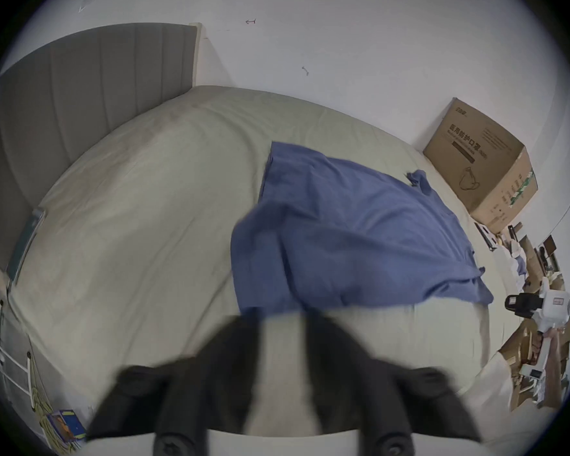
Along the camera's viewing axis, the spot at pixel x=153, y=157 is 11 inches out.
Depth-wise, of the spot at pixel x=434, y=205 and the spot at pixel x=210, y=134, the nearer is the spot at pixel x=210, y=134.
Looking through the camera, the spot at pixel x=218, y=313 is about 7 inches away.
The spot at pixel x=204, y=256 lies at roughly 8 inches from the camera.
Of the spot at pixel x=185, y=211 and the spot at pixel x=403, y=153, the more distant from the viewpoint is the spot at pixel x=403, y=153.
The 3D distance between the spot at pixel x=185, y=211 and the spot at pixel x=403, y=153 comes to 36 inches.
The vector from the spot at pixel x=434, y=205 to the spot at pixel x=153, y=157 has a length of 30 inches.
